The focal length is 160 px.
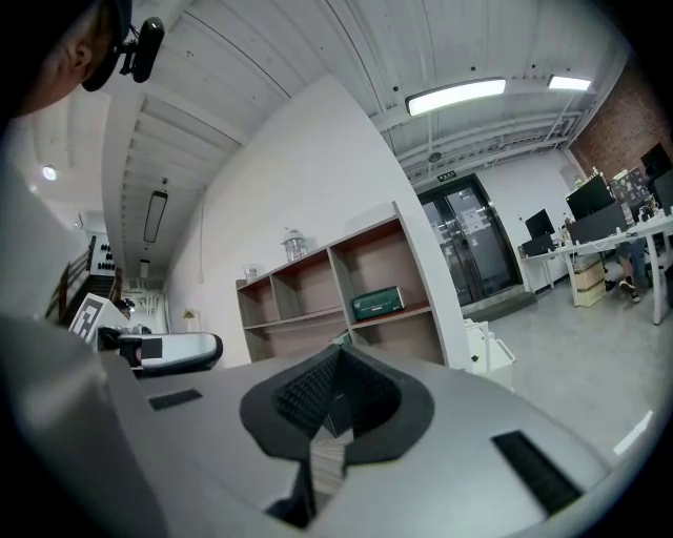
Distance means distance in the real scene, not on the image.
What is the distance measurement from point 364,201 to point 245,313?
2.659 feet

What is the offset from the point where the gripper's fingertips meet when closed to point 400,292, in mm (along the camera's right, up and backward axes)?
(190, -24, -354)

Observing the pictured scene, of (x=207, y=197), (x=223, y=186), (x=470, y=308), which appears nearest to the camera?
(x=223, y=186)

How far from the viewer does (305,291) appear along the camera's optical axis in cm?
71.3

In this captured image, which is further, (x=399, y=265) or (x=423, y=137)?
(x=423, y=137)

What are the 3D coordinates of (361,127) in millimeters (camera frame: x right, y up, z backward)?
(108, 705, -646)

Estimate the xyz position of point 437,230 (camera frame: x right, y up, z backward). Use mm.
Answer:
(1980, 739, -2867)

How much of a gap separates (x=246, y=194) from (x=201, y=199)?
133.8cm

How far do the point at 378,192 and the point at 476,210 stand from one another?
327.5cm

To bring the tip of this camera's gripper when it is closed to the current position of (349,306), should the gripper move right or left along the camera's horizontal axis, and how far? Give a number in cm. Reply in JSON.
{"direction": "right", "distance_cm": 3.9}

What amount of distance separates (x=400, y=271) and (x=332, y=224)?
342 mm

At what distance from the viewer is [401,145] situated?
1779mm

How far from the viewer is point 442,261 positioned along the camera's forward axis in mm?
472

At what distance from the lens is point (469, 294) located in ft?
8.22

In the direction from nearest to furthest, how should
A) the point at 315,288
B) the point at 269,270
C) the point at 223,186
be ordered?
the point at 315,288, the point at 269,270, the point at 223,186

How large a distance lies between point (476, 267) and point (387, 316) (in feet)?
10.46

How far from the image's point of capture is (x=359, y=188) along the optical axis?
628 millimetres

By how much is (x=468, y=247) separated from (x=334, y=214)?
3.13 metres

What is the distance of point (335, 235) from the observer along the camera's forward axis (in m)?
0.66

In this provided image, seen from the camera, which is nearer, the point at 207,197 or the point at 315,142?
the point at 315,142

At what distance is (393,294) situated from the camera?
18.23 inches

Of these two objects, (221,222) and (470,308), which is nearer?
(221,222)

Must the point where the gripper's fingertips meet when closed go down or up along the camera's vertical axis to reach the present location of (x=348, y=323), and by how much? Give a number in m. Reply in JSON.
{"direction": "down", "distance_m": 0.120}

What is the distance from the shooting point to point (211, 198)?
4.572 ft

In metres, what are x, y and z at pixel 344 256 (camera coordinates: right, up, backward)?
(0.018, 0.040, -0.615)

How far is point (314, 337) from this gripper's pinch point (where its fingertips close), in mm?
633

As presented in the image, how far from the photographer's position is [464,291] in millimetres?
2566
